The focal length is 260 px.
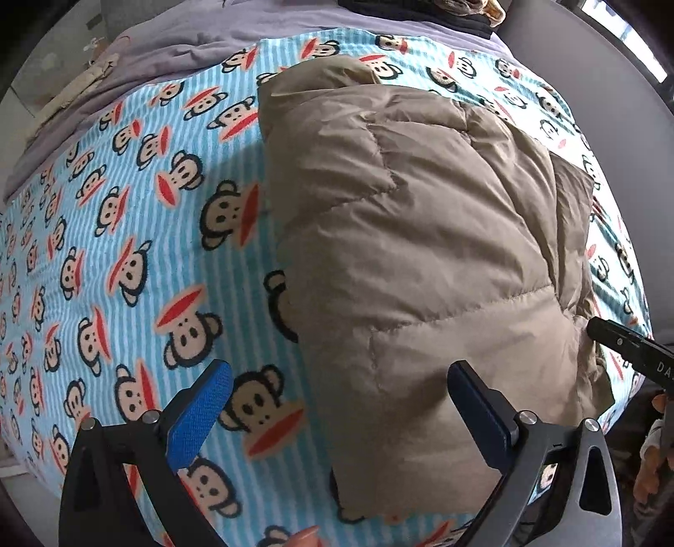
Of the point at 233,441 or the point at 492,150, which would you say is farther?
the point at 233,441

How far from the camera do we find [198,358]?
212mm

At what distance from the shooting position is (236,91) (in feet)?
0.986

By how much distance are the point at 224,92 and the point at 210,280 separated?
32.4 cm

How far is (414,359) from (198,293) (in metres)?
0.207

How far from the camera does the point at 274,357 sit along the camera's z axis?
213 mm

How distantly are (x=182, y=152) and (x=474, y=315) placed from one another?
0.375m

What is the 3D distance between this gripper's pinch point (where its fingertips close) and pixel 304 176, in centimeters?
10.2

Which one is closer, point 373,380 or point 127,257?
point 373,380

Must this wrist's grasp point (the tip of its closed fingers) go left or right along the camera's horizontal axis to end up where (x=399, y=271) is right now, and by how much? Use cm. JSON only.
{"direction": "right", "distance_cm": 2.9}

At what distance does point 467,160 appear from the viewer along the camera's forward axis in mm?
125

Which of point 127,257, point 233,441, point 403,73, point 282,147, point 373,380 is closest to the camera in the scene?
point 373,380

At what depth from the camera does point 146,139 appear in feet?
0.927

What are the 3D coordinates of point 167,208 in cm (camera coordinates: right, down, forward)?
(-20.5, -9.4, 25.1)

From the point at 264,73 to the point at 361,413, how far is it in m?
0.480

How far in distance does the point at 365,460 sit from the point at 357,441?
13 mm

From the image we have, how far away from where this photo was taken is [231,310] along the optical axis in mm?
223

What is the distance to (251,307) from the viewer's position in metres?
0.223

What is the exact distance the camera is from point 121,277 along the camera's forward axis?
230 millimetres

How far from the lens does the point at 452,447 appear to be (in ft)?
0.339

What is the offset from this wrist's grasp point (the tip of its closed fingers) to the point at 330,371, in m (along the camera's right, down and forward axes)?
(-0.005, 0.010, 0.001)

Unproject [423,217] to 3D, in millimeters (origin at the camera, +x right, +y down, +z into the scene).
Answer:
(42, -35, 122)

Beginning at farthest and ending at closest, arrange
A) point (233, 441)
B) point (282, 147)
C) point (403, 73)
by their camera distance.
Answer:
point (403, 73)
point (233, 441)
point (282, 147)

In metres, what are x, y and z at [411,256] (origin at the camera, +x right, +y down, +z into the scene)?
(0.034, -0.015, 0.122)

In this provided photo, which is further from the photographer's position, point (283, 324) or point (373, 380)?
point (283, 324)

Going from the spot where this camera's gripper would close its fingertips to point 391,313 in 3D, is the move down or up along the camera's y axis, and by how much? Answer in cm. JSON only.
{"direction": "up", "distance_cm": 2.2}

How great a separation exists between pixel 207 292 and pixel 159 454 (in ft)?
0.661
